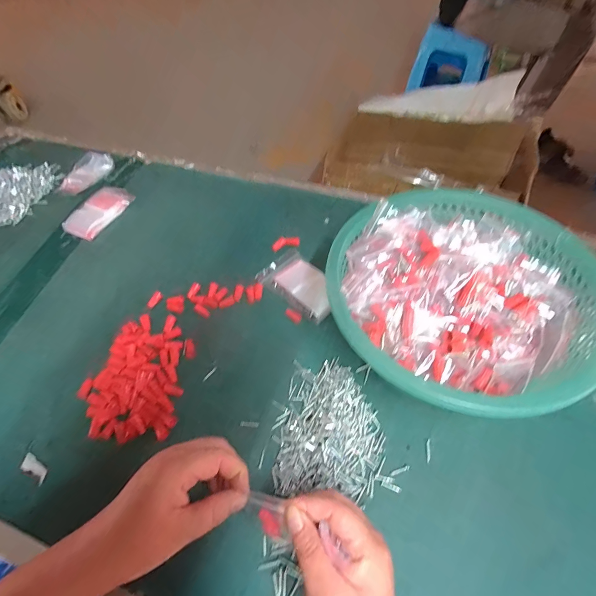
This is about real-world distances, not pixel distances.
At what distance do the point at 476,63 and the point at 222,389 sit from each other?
77.08 inches

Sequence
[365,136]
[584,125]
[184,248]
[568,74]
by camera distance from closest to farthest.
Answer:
[184,248], [365,136], [568,74], [584,125]

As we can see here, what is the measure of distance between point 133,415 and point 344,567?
267 mm

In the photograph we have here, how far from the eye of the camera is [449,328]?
320 millimetres

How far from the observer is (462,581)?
0.922 feet

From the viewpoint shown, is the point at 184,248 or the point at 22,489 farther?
the point at 184,248

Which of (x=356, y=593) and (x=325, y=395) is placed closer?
(x=356, y=593)

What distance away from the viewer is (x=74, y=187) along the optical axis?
2.113 feet

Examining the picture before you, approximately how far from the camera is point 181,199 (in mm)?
589

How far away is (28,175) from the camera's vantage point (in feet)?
2.135

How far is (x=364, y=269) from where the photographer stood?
1.197 feet

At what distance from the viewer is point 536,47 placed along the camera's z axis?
1434 millimetres

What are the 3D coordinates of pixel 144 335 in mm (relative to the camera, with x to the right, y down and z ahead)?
(-198, 49, 433)

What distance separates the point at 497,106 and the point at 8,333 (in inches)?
58.55

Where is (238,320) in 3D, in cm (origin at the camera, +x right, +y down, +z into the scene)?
(-7.9, 3.0, 44.4)

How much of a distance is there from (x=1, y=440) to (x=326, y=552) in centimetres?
37.9

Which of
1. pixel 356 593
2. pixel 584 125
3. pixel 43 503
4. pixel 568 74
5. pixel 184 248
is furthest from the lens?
pixel 584 125

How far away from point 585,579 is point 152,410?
1.405 feet

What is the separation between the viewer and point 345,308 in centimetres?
34.4

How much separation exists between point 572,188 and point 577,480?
2.059 m

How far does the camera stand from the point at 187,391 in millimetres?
394

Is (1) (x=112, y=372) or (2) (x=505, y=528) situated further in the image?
(1) (x=112, y=372)

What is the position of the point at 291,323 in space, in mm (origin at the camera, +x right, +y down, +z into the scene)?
(-8, 33, 437)
